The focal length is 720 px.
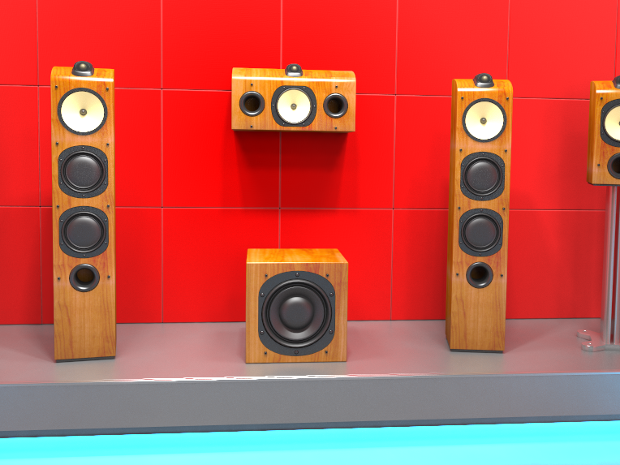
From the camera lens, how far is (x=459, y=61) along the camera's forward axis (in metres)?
3.11

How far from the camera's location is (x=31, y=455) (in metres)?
2.41

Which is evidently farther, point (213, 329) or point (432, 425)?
point (213, 329)

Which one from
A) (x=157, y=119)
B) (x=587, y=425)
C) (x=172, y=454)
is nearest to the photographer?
(x=172, y=454)

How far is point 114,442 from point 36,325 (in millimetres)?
819

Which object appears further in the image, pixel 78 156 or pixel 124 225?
pixel 124 225

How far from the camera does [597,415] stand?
271cm

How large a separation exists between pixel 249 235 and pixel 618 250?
4.94 ft

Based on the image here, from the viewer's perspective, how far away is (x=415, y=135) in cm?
313

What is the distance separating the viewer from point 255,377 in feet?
7.89

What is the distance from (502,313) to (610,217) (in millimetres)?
568

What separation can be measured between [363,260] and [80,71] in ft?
4.63

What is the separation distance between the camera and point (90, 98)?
2.50m

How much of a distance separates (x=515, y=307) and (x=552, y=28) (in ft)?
4.14

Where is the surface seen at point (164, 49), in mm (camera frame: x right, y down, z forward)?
(-610, -769, 3016)

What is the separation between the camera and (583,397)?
2.49 m

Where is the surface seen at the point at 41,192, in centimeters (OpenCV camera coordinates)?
(-112, -17, 305)

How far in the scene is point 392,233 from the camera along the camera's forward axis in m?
3.18

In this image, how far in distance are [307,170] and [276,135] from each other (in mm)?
203

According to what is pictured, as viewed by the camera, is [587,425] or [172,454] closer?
[172,454]

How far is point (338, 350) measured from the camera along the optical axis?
2.59 metres

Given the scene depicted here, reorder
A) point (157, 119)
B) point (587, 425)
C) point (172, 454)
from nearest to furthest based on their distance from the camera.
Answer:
point (172, 454), point (587, 425), point (157, 119)

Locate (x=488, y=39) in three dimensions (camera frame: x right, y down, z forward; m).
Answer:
(0.78, -0.85, 3.10)
